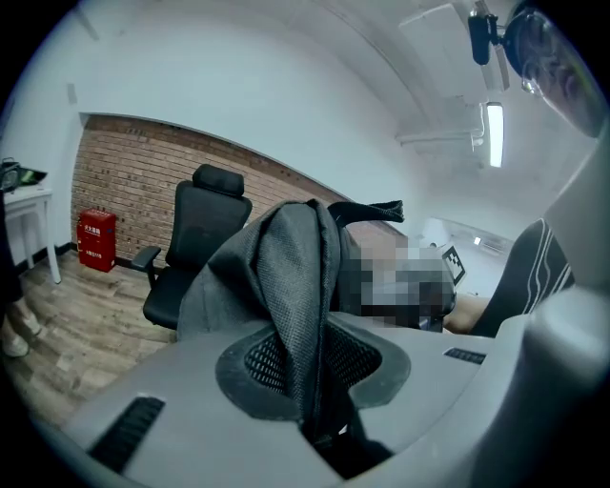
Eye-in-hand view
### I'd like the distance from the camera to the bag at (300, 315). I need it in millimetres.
Roughly 85 millimetres.

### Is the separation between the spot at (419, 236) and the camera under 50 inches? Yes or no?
No

